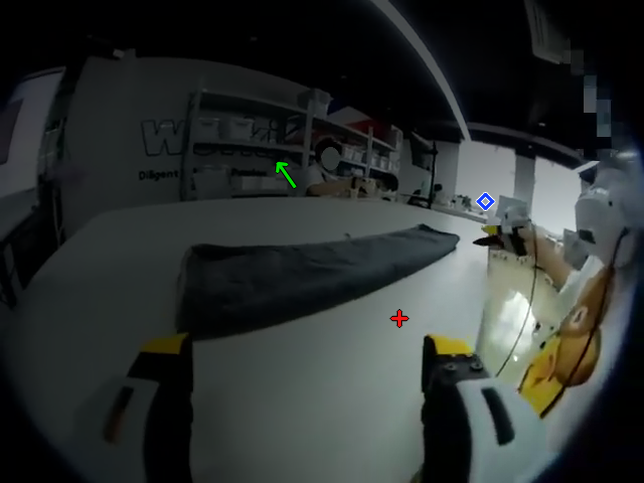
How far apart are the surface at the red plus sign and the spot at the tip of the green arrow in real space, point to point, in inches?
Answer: 129.2
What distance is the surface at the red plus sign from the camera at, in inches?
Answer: 8.8
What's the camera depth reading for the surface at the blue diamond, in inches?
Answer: 174.0
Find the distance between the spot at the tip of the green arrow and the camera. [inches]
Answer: 123.5
